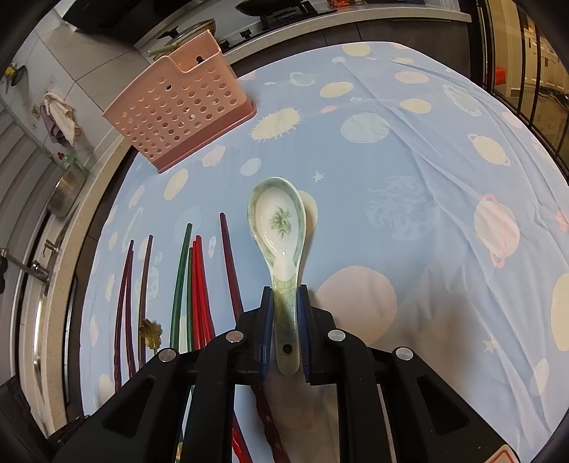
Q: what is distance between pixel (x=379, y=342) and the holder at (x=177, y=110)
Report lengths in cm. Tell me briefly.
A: A string stretched from pixel (x=379, y=342) to the holder at (x=177, y=110) would measure 31.8 centimeters.
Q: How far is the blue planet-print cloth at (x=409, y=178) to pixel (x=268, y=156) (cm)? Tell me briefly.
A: The straight-line distance between the blue planet-print cloth at (x=409, y=178) and pixel (x=268, y=156) is 13.2 centimeters.
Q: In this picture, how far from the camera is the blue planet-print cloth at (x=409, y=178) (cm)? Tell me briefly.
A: From the viewpoint of this photo, the blue planet-print cloth at (x=409, y=178) is 13.4 centimeters away.
